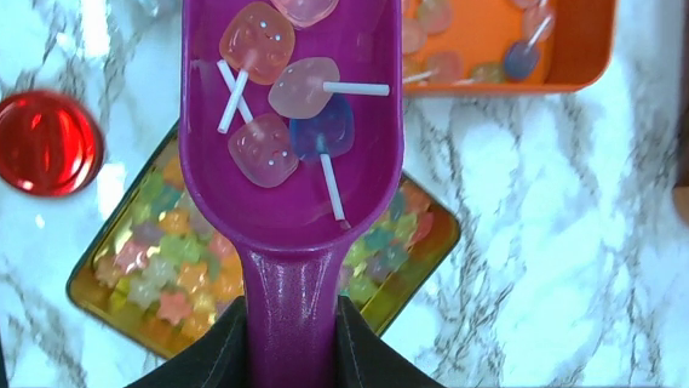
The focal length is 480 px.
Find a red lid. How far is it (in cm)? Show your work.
Pixel: (42, 138)
Opposite edges: (44, 91), (44, 195)
Size in pixels = 195 − 91 = 104 px
Real size ≈ 6.1 cm
Depth = focal length × real size ÷ size in pixels = 480 × 6.1 ÷ 104 = 28.2 cm
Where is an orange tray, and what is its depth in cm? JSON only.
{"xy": [484, 28], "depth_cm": 30.5}
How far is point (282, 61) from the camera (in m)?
0.140
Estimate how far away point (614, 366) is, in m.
0.393
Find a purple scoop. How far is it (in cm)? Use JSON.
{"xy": [285, 234], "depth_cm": 12.1}
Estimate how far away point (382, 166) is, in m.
0.127
